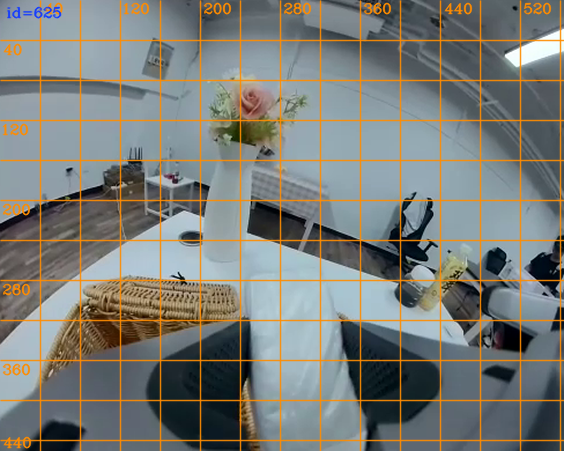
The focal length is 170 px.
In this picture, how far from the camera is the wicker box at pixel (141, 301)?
Estimated at 0.14 m.
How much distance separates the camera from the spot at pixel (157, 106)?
Around 2.14 m.
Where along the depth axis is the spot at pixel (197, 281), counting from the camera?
Approximately 0.29 m.
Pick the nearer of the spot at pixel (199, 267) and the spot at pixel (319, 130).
Should be the spot at pixel (199, 267).
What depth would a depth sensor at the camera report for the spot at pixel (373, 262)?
Close to 2.12 m.
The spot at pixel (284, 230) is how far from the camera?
Roughly 2.27 m.
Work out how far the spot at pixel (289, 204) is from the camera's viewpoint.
Somewhere near 1.58 m.
